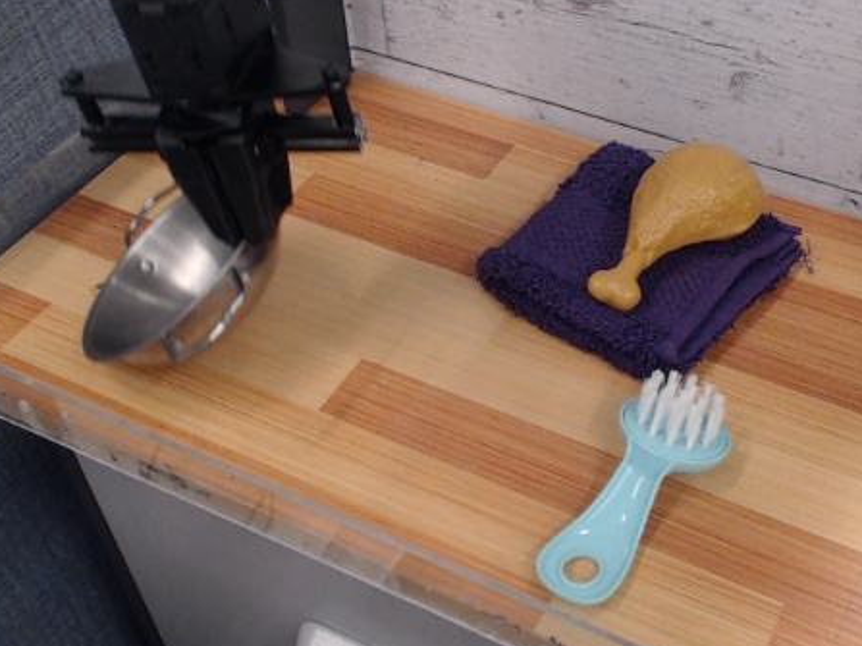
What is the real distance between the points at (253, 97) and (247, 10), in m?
0.033
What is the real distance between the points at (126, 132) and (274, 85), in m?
0.064
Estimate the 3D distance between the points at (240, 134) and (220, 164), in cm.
3.5
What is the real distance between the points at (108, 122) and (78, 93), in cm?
1.7
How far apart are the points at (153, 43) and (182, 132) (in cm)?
3.7
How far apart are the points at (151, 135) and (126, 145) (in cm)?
2.1
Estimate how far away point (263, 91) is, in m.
0.380
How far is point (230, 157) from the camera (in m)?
0.395
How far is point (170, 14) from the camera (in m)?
0.360
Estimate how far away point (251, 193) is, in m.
0.406
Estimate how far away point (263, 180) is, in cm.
40.0
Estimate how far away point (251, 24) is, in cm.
39.5
